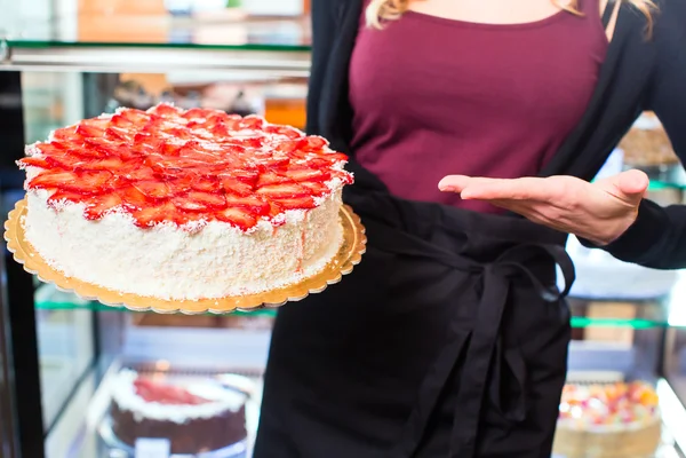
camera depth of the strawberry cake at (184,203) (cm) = 104.7
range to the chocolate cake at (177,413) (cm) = 169.5
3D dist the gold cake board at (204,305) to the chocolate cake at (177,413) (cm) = 69.7
